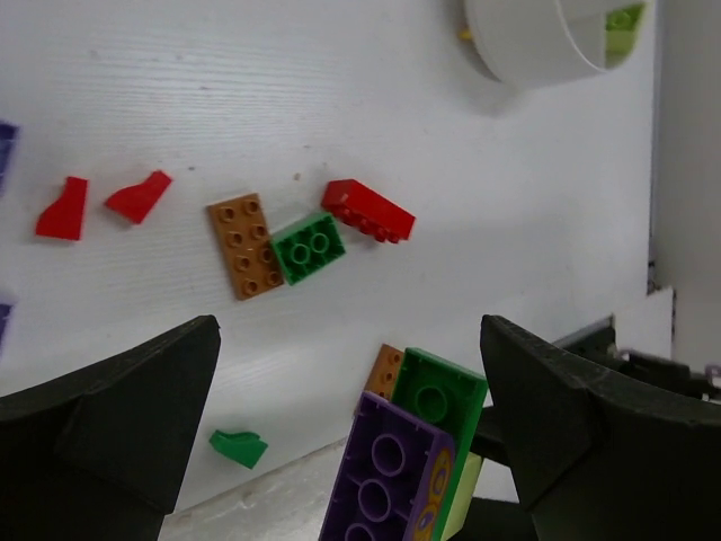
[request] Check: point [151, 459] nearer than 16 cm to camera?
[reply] Yep.
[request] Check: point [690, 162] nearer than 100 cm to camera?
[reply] Yep.
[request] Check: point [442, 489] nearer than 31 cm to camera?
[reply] Yep.
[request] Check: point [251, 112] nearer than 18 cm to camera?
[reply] Nope.
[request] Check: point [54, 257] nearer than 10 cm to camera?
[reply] Nope.
